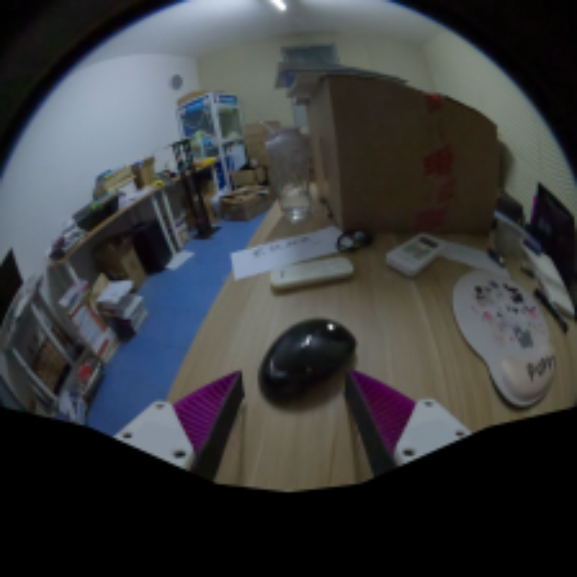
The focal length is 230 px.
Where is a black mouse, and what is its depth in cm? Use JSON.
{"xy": [305, 356], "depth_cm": 19.6}
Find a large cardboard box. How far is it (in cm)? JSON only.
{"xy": [390, 158], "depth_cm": 31.5}
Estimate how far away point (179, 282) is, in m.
1.72
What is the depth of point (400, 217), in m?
0.39
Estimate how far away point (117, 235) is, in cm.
162.5
